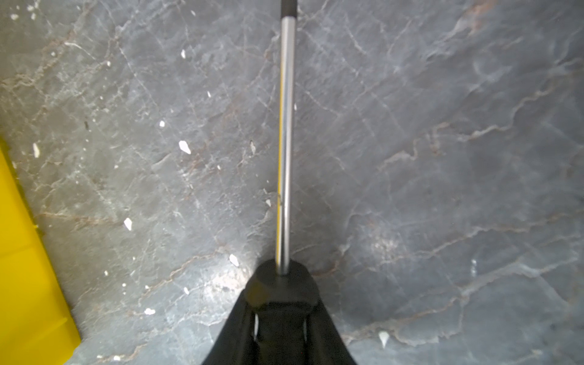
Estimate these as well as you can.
Question: Estimate how far from the lens the dark grey stone desk seen at (442, 157) is. Report lengths in inches. Tell me briefly.
Answer: The dark grey stone desk seen at (442, 157) sits about 3.3 inches away.

Question: Depth reading at the surface at (271, 153), in inches? Tell me briefly.
Answer: Somewhere near 3.6 inches.

Question: need distance the dark grey stone desk seen at (442, 157) to the surface at (47, 240)
Report lengths in inches. Tell me briefly.
Answer: They're about 8.1 inches apart.

Question: please estimate depth for the surface at (47, 240)
Report lengths in inches. Tell me briefly.
Answer: Its depth is about 4.6 inches.

Question: How far is the surface at (271, 153) to the surface at (505, 313), in inches? Tell me briefly.
Answer: approx 4.8 inches

Question: Looking at this photo, what's the depth of the surface at (356, 203), in inches? Tell me briefly.
Answer: The surface at (356, 203) sits about 3.6 inches away.

Question: Let me know the depth of the surface at (450, 183). Report lengths in inches. Tell me briefly.
Answer: Approximately 3.3 inches.

